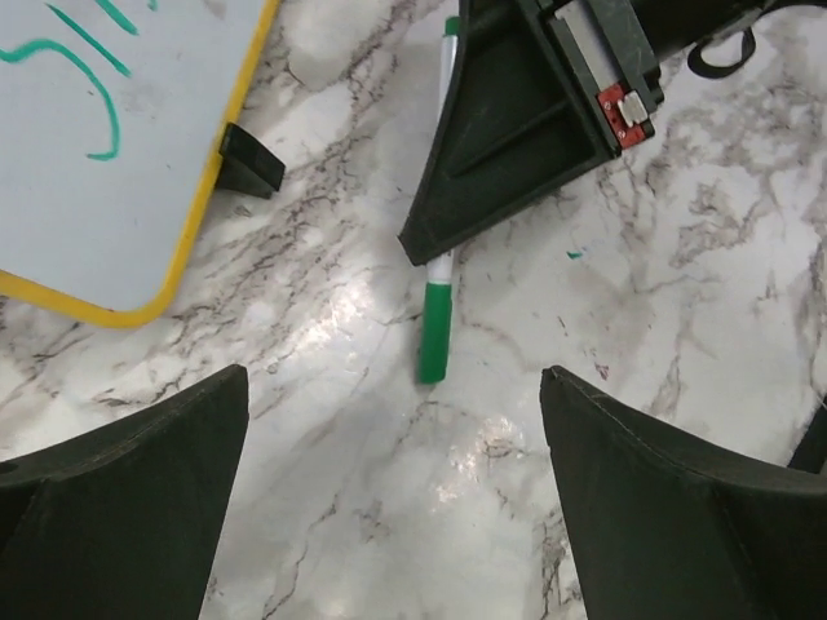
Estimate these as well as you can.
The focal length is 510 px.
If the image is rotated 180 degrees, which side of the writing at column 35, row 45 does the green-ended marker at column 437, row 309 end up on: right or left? left
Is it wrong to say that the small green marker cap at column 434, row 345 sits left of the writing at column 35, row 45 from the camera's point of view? yes
